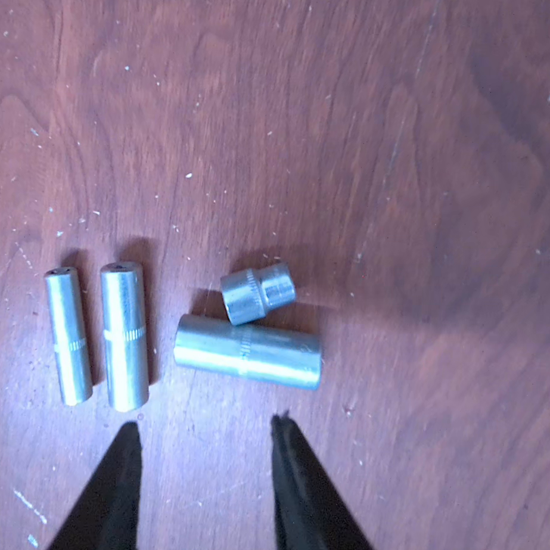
**In the image, which direction should the slim socket at 62,279 be nudged to increase its distance from the short socket at 257,292, left or right?
(A) left (B) right**
A

**To hold on to the slim socket at 62,279 with a single half-width crop, which side should I cut away, right or left?
(A) right (B) left**
A

